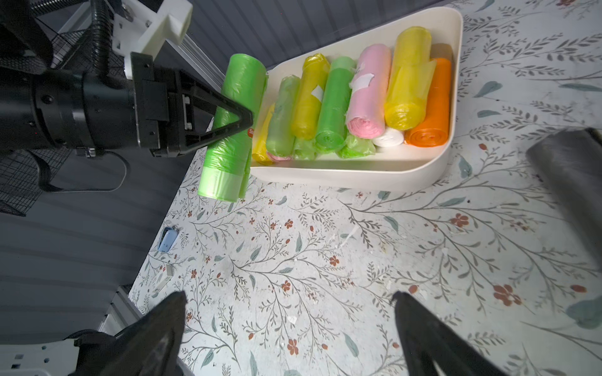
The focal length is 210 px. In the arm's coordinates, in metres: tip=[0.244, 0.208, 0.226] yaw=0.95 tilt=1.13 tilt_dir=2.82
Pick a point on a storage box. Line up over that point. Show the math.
Storage box: pixel (410, 171)
Spot straight below the gripper: (390, 323)
Gap right in the image ≈ 0.067 m
Gap up in the image ≈ 0.128 m
Image right, in the arm's axes = (cos(yaw), sin(yaw)) = (cos(0.95), sin(0.95)) = (0.582, 0.813)
Image up, in the arm's axes = (-sin(yaw), cos(yaw)) = (-0.813, 0.582)
Move = gap right × image right + gap up × image up = 0.067 × (0.582, 0.813) + 0.128 × (-0.813, 0.582) = (-0.065, 0.129) m
Goal = tip + move = (0.244, 0.208) + (-0.065, 0.129) = (0.179, 0.337) m
Length of the move = √((-0.065)² + 0.129²) = 0.144 m
Lined up before the move (within 0.02 m)? 0.144 ≥ 0.02, so no
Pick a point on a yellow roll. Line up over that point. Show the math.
Yellow roll: pixel (316, 67)
Spot straight below the gripper: (390, 323)
Gap right in the image ≈ -0.019 m
Gap up in the image ≈ 0.362 m
Image right, in the arm's axes = (cos(yaw), sin(yaw)) = (cos(0.95), sin(0.95)) = (0.582, 0.813)
Image up, in the arm's axes = (-sin(yaw), cos(yaw)) = (-0.813, 0.582)
Move = gap right × image right + gap up × image up = -0.019 × (0.582, 0.813) + 0.362 × (-0.813, 0.582) = (-0.305, 0.195) m
Goal = tip + move = (0.244, 0.208) + (-0.305, 0.195) = (-0.061, 0.403) m
Length of the move = √((-0.305)² + 0.195²) = 0.362 m
Lined up before the move (within 0.02 m)? 0.362 ≥ 0.02, so no
